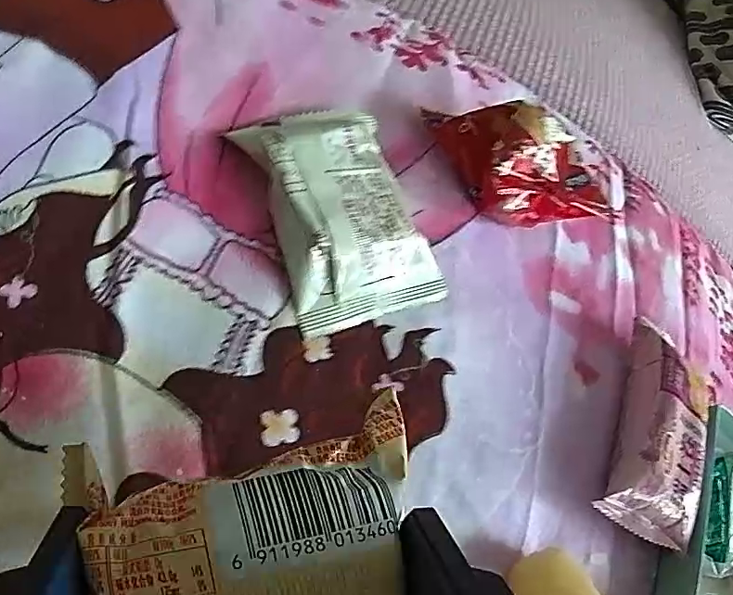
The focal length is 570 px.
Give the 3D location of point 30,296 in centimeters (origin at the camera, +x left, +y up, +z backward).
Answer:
(9.7, 0.3, -14.6)

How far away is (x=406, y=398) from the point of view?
0.193 meters

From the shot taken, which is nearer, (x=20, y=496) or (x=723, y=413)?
(x=20, y=496)

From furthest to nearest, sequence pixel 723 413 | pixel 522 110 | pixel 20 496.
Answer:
pixel 723 413, pixel 522 110, pixel 20 496

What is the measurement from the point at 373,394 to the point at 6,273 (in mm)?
124

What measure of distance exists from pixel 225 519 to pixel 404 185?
0.172 metres

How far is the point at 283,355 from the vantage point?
0.178 meters

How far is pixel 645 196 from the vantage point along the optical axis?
13.65 inches

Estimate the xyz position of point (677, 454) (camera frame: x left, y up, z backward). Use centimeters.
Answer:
(-13.6, -6.0, -21.1)

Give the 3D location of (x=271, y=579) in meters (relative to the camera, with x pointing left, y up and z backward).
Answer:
(0.016, -0.051, -0.093)

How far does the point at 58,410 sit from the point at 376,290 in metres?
0.113

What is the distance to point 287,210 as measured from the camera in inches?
7.42

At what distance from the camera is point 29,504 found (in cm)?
12.5

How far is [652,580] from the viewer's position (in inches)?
8.55

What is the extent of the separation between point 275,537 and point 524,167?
0.571 feet

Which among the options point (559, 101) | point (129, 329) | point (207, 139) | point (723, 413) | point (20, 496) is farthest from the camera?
point (559, 101)

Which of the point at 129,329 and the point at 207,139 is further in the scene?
the point at 207,139

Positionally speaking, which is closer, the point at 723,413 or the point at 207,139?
the point at 207,139

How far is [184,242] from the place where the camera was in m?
0.177

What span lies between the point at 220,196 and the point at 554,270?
0.157 meters

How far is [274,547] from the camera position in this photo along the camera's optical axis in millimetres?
96

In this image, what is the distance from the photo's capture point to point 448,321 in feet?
0.708

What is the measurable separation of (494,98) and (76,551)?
296mm
